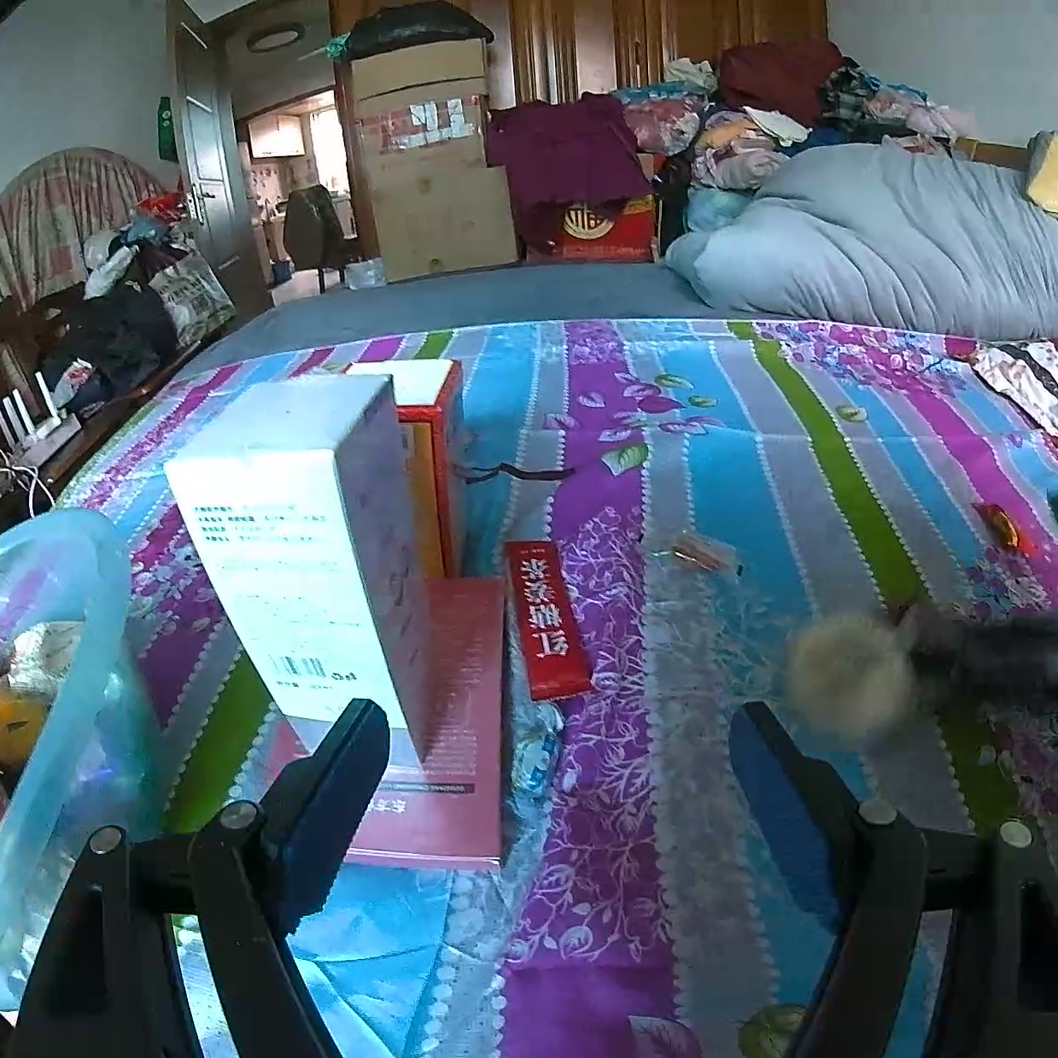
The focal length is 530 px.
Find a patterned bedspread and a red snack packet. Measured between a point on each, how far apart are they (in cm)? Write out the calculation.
Patterned bedspread: pixel (640, 957), depth ≈ 17.5 cm
Red snack packet: pixel (549, 638), depth ≈ 30.3 cm
Offset in the image plane ≈ 12.9 cm
Depth offset = 30.3 − 17.5 = 12.8 cm
Distance = √(offset in the image plane² + depth offset²) = √(12.9² + 12.8²) = 18.2 cm
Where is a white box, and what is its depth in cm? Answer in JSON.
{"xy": [293, 491], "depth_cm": 13.1}
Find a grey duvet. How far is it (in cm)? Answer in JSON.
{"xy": [853, 233], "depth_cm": 69.6}
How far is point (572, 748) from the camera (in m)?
0.253
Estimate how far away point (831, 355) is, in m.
0.639
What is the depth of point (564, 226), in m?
1.392
